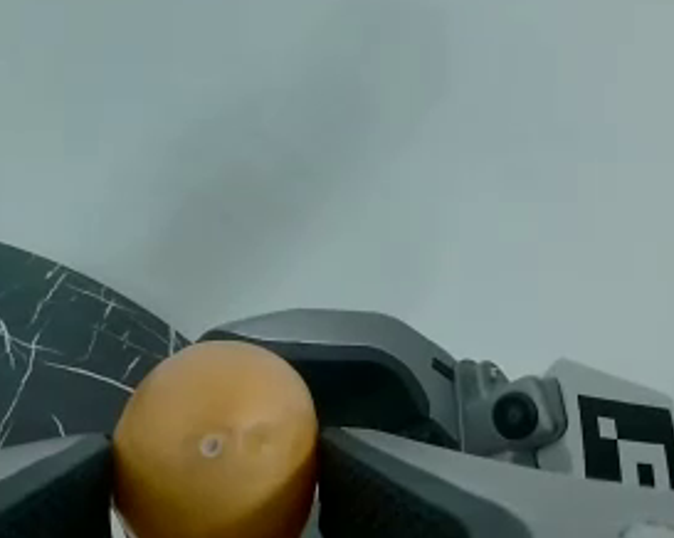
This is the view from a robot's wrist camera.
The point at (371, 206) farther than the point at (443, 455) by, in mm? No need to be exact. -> 577 millimeters
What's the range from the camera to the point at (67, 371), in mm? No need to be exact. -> 341 millimeters
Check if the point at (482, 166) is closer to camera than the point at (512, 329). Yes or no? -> yes
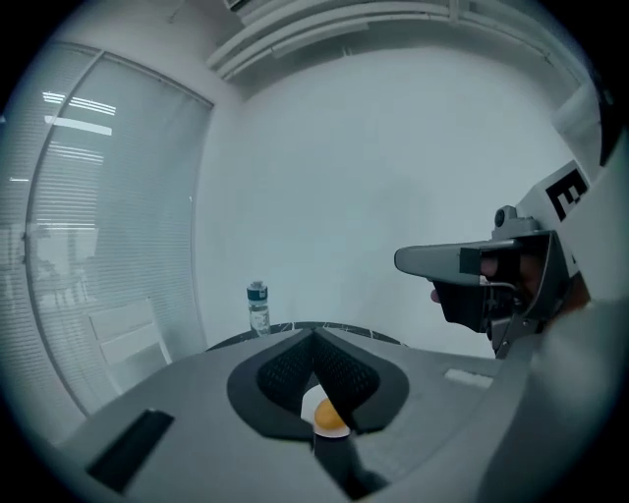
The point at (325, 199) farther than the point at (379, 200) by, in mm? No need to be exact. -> 113 millimeters
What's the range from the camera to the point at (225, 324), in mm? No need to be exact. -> 967 millimeters
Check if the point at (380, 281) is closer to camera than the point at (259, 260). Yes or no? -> yes
